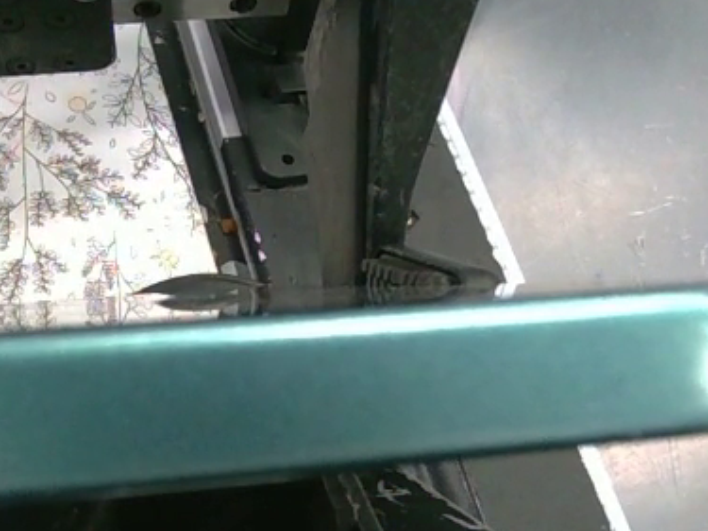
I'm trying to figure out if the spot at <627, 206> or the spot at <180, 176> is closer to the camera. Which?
spot at <180, 176>
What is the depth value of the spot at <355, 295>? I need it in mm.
140
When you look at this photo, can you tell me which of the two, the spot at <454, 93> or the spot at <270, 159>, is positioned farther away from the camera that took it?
spot at <454, 93>
